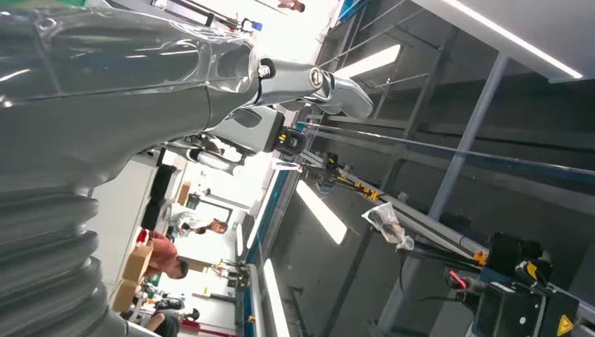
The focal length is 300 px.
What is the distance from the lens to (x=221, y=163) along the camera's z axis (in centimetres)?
162.1
